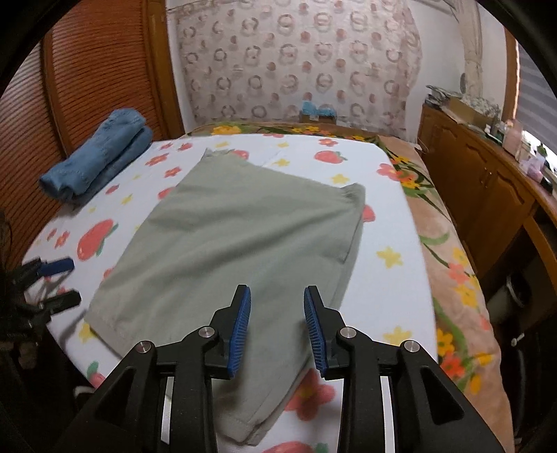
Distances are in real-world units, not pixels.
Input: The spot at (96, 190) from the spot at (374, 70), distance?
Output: Best guess: 213.8 cm.
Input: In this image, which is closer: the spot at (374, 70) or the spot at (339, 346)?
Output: The closer one is the spot at (339, 346).
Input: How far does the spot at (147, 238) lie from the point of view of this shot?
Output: Close to 20.6 cm.
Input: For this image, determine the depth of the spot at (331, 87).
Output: I'd say 157.5 cm.
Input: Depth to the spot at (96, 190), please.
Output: 33.3 cm or so.
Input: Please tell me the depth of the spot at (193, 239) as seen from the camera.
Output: I'd say 20.4 cm.
